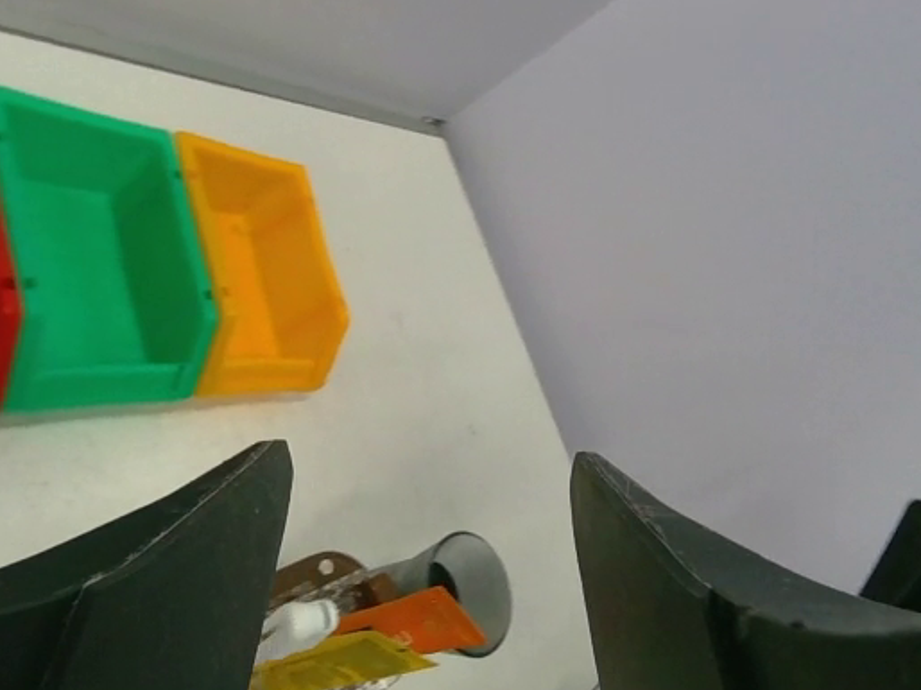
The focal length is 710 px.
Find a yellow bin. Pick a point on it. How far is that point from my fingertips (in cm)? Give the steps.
Where the fingertips would meet: at (427, 462), depth: about 14.9 cm
Yellow bin: at (282, 305), depth: about 59.0 cm
Forward = object depth - fingertip depth = 59.0 - 14.9 = 44.1 cm
Right of the fingertips: about -13.6 cm
Down from the fingertips: about -8.0 cm
Total distance = sqrt(forward^2 + right^2 + down^2) = sqrt(44.1^2 + (-13.6)^2 + (-8.0)^2) = 46.8 cm
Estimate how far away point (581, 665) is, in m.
0.77
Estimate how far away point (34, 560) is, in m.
0.09
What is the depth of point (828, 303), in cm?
75.8
